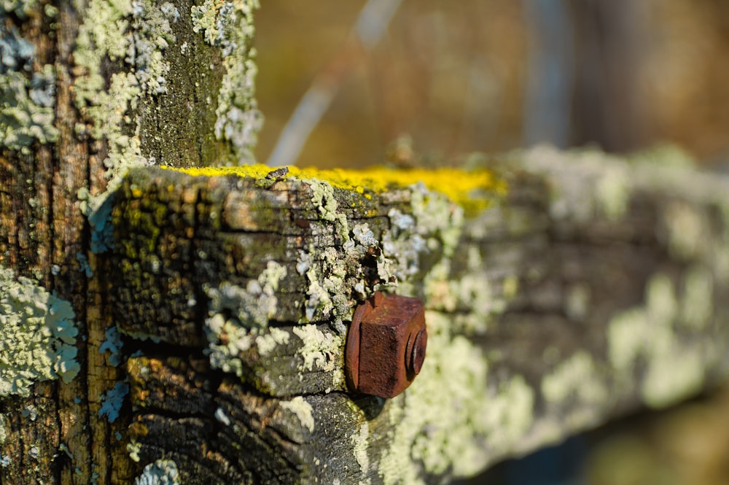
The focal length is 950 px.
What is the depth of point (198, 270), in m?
0.226
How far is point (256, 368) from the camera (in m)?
0.226
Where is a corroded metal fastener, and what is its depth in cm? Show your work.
Location: (386, 345)
Edge pixels: (370, 394), (401, 296)
Size in the image = sqrt((401 - 370)^2 + (394 - 296)^2) = 103 px
Actual size: about 2.6 cm
Depth = focal length * actual size / size in the image = 950 * 2.6 / 103 = 24.0 cm
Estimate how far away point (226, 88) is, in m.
0.256
